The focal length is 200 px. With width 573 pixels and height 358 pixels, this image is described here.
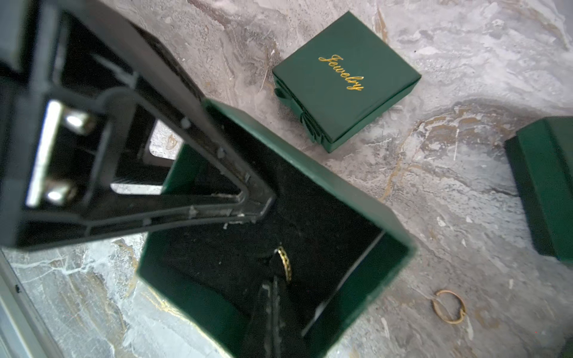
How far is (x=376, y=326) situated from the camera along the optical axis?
15.1cm

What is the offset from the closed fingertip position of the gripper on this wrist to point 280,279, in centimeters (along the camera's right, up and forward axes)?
(0.2, 0.5, 0.0)

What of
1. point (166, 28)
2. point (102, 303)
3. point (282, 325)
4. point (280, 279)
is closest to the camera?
point (282, 325)

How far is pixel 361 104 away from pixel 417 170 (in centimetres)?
7.4

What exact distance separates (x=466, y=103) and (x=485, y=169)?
56 millimetres

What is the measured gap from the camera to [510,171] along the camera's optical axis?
159mm

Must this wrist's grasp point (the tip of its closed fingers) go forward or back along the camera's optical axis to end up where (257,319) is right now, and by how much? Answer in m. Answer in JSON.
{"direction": "back", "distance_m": 0.025}

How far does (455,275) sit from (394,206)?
6.0 centimetres

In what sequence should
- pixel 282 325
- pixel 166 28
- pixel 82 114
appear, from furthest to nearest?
pixel 166 28 → pixel 282 325 → pixel 82 114

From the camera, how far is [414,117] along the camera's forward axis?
182mm

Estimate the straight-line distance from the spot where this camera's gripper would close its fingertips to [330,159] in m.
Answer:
0.124

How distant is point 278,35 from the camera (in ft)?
0.754

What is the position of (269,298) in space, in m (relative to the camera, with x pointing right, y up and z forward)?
(-0.002, -0.046, 0.081)

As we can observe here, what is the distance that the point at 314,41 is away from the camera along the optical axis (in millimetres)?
176

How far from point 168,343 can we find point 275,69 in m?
0.242

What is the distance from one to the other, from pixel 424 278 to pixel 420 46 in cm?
19.9

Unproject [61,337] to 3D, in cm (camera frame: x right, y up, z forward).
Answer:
(-20.4, -14.4, 19.1)

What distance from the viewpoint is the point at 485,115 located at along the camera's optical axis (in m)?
0.172

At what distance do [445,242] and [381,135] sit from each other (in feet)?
0.310

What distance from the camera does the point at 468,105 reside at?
6.93 inches

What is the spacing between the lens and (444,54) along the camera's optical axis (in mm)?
190

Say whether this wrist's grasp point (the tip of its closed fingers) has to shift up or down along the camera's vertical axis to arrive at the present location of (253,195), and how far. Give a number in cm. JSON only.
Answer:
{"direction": "up", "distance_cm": 4.3}

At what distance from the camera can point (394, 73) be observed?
15.7 cm

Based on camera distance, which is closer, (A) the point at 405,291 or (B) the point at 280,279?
(B) the point at 280,279

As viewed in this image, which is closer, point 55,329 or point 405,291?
point 405,291

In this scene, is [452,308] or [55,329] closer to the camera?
[452,308]

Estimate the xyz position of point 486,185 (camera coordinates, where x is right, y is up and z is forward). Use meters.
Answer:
(0.170, -0.007, 0.160)
